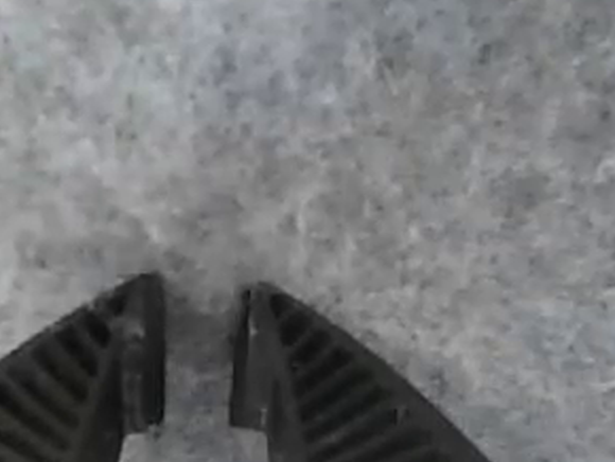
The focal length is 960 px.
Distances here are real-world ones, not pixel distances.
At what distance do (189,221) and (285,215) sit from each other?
0.012 m

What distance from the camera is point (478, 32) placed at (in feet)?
0.369

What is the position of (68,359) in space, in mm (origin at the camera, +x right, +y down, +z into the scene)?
(-25, 14, 103)

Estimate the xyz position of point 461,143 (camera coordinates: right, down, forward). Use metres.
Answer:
(0.018, -0.011, 0.117)

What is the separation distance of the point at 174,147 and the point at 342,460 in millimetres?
40

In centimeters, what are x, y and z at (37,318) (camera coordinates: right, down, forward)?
(-3.3, 1.1, 11.7)

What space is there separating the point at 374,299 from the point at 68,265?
3.8cm

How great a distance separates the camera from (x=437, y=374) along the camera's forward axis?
0.422ft

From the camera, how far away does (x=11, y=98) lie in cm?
10.7

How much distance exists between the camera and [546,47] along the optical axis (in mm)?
114

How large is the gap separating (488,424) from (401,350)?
16mm

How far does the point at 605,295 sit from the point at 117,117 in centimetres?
6.5

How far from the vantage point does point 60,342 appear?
0.103 metres

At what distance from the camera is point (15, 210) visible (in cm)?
11.2

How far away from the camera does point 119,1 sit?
10.5cm

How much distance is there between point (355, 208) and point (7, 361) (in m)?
0.045

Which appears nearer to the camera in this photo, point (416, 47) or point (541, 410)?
point (416, 47)

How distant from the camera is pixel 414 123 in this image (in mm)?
115

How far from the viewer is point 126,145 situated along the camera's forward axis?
0.111m
